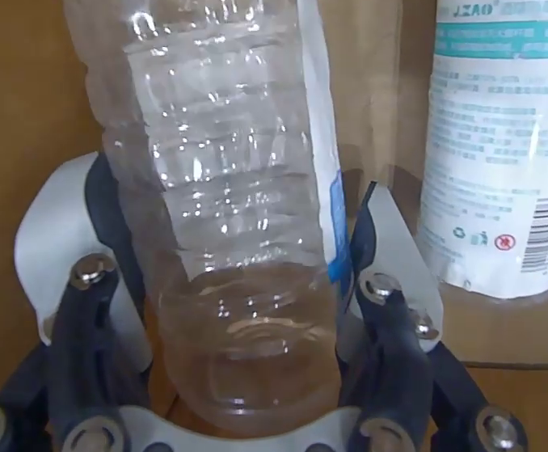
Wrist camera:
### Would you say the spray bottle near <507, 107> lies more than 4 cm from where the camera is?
yes

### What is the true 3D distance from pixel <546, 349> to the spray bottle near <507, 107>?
approx. 11.9 cm

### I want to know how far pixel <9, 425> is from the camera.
approx. 6.5 cm

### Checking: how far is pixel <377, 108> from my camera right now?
approx. 12.9 cm

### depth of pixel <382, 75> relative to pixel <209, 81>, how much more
approx. 4.4 cm

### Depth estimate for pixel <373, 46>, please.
approx. 11.9 cm

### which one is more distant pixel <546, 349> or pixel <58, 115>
pixel <546, 349>

